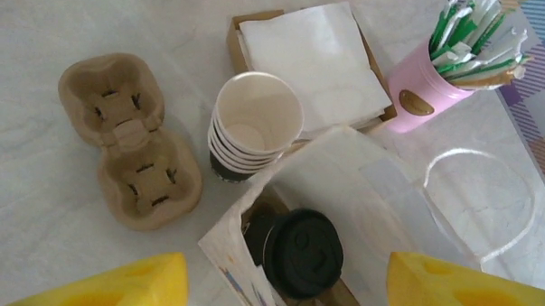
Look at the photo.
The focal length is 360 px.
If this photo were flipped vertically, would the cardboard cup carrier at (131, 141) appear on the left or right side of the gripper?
Left.
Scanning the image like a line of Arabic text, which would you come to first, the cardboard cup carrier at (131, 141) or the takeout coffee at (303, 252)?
The takeout coffee.
